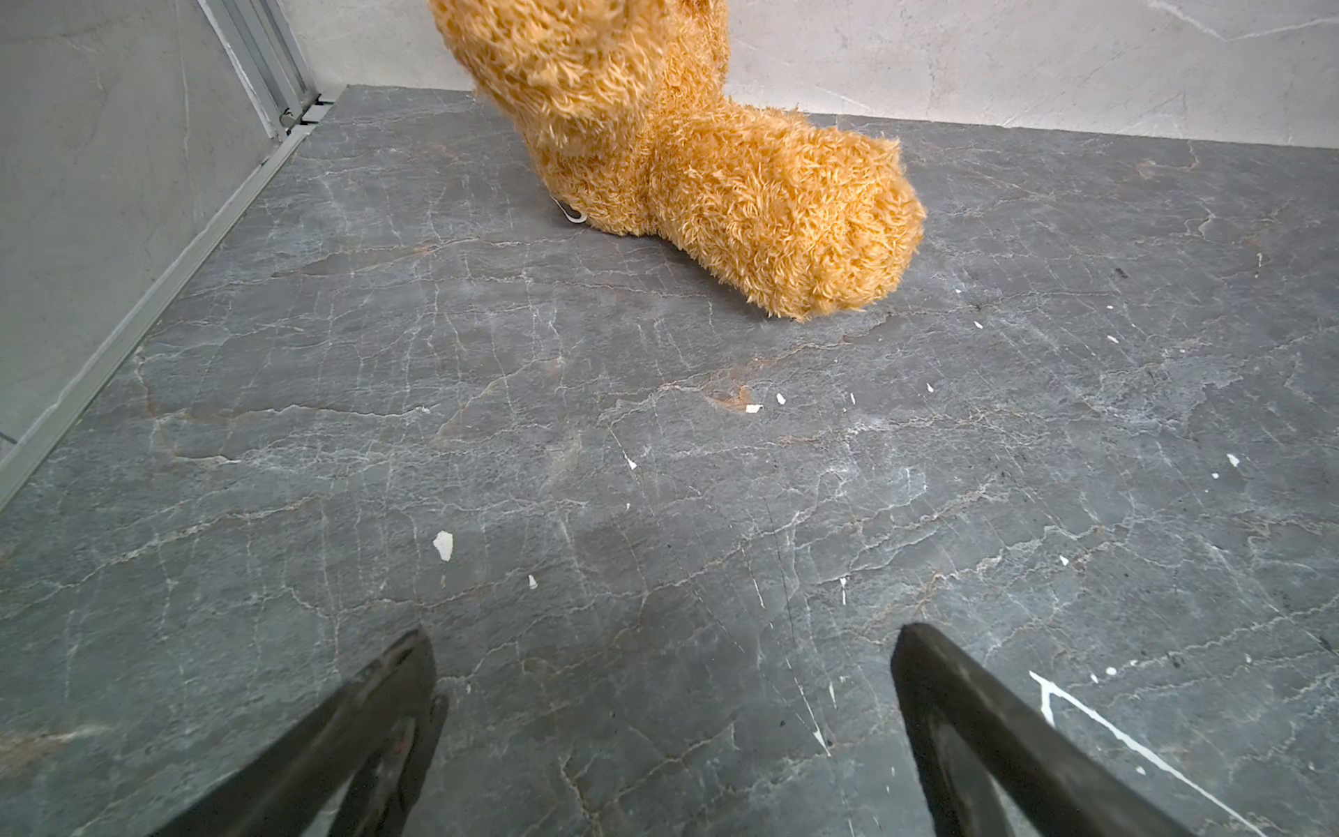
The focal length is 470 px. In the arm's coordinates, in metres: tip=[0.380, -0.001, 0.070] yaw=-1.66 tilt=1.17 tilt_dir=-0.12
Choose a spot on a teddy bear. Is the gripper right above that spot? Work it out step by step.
Teddy bear: pixel (788, 201)
Spot straight below the gripper: (657, 712)
Offset right in the picture ≈ 0.043 m
Offset up in the picture ≈ 0.137 m
Picture right, in the arm's axes = (cos(yaw), sin(yaw)) = (cos(-1.66), sin(-1.66)) = (-0.089, -0.996)
Picture up, in the arm's axes = (-sin(yaw), cos(yaw)) = (0.996, -0.089)
Move = offset right * picture right + offset up * picture up = 0.043 * (-0.089, -0.996) + 0.137 * (0.996, -0.089) = (0.133, -0.055) m
New position = tip + move = (0.380, -0.001) + (0.133, -0.055) = (0.513, -0.056) m
Distance to move = sqrt(0.133^2 + (-0.055)^2) = 0.144 m
Lined up (within 0.02 m)? 0.144 >= 0.02, so no
